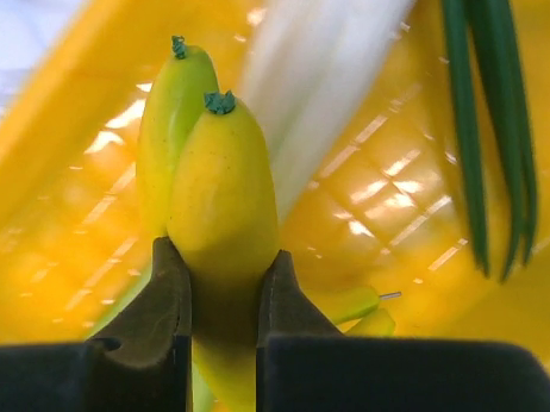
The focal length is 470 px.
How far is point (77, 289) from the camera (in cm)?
27.3
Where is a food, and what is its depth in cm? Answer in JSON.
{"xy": [223, 211], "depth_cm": 10.6}
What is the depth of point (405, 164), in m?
0.239
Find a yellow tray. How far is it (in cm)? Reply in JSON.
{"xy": [32, 251], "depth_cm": 26.7}
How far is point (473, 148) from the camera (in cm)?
21.2
